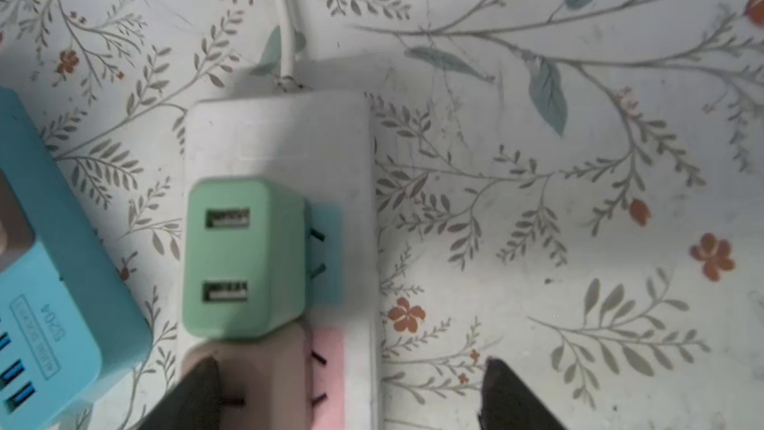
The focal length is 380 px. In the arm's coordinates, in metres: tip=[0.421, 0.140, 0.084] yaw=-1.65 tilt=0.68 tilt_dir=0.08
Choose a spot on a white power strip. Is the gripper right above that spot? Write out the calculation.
White power strip: at (295, 139)
Spot straight below the gripper: (364, 339)
Error right in the image ≈ -0.027 m
Error up in the image ≈ 0.070 m
Image right, in the arm's axes = (cos(yaw), sin(yaw)) = (cos(-1.65), sin(-1.65)) = (-0.079, -0.997)
Image up, in the arm's axes = (-sin(yaw), cos(yaw)) = (0.997, -0.079)
Move = error right · image right + error up · image up = -0.027 · (-0.079, -0.997) + 0.070 · (0.997, -0.079) = (0.072, 0.021) m
Goal = tip + move = (0.421, 0.140) + (0.072, 0.021) = (0.493, 0.161) m
Length of the move = √(0.072² + 0.021²) = 0.075 m
Lined up (within 0.02 m)? 0.075 ≥ 0.02, so no
